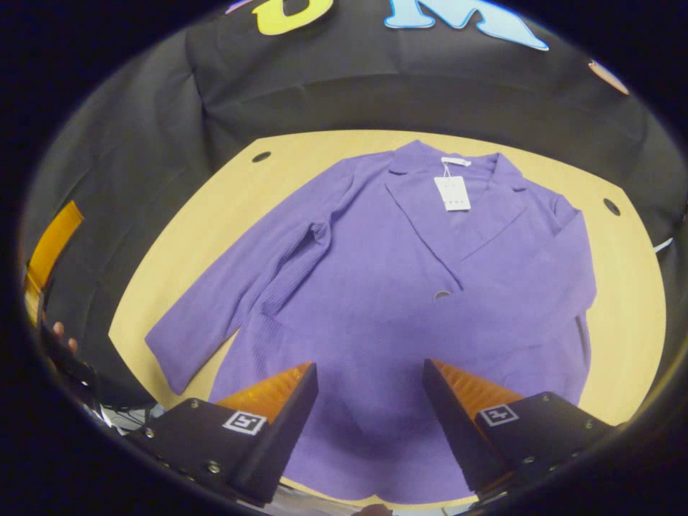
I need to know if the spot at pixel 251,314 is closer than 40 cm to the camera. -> Yes
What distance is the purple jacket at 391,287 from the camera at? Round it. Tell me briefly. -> Looks like 23 cm.
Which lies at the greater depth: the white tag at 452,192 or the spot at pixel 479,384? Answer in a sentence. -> The white tag at 452,192 lies farther out.
